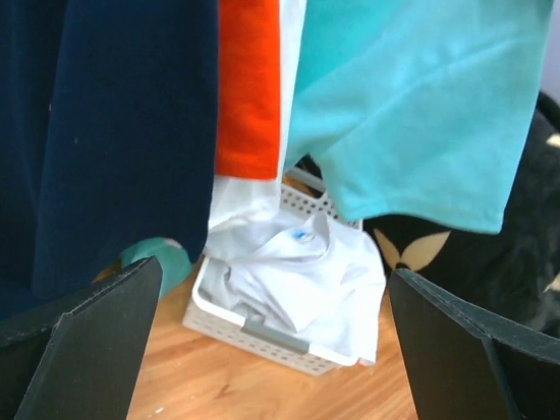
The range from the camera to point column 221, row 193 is 12.1 inches.
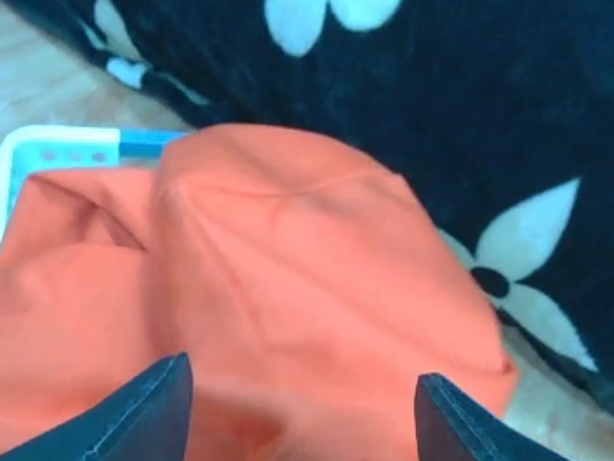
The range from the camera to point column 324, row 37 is 15.5 inches.
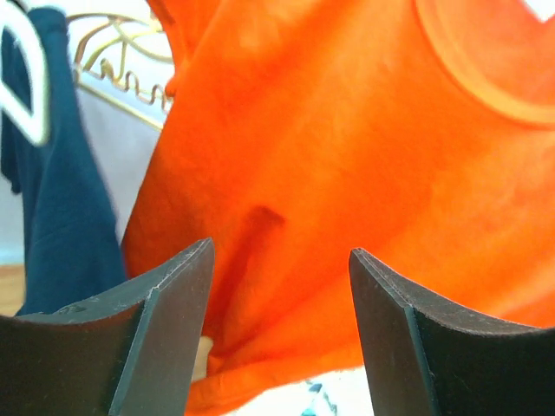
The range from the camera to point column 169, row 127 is 12.1 inches.
